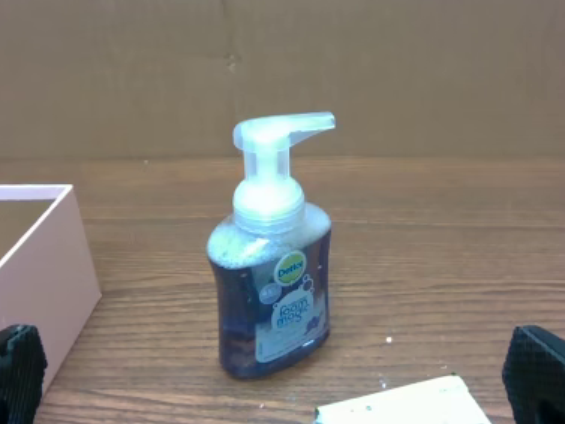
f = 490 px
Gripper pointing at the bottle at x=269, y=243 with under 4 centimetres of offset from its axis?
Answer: no
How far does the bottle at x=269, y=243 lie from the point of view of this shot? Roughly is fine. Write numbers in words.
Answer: twenty-eight centimetres
